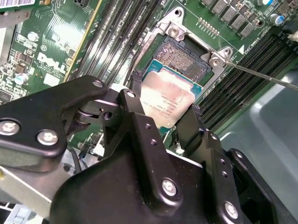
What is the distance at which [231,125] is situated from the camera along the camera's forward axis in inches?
8.11

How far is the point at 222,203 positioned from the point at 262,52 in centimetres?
14.7

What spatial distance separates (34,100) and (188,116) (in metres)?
0.106

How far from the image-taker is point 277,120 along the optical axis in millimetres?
166

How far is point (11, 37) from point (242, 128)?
0.233 meters

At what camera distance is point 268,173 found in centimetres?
14.9

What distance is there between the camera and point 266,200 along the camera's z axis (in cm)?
8.5

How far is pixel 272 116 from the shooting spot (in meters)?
0.172

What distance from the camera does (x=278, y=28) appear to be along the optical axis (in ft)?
0.482

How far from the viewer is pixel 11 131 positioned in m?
0.056

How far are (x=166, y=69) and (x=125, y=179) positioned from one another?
94 millimetres

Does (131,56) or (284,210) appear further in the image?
(131,56)

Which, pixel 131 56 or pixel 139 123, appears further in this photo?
pixel 131 56

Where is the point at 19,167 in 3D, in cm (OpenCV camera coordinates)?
(-4.0, 1.8, 5.7)

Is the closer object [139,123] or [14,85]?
[139,123]

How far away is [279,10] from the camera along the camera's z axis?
0.144 metres

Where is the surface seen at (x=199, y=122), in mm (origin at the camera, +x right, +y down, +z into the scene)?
(36, 8, 130)
